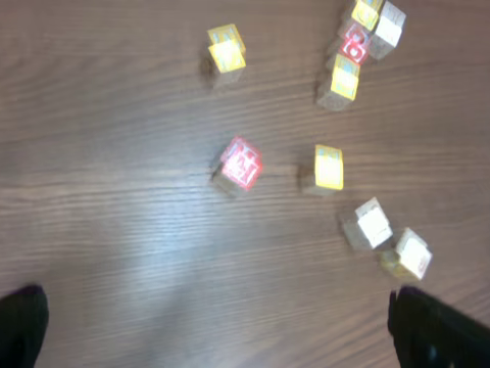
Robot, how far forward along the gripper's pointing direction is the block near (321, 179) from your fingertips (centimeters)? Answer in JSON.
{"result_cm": 21.4}
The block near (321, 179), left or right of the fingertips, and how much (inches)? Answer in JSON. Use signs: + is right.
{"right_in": 4.0}
